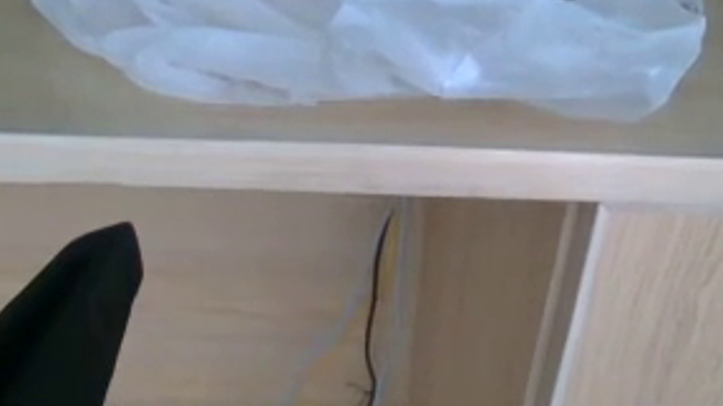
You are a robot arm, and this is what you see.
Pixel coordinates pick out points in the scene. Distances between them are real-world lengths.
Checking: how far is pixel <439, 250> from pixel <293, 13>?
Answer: Roughly 0.363m
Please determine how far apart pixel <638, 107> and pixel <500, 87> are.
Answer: Roughly 0.046m
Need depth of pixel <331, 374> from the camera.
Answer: Roughly 0.892m
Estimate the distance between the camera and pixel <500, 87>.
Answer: Roughly 0.255m
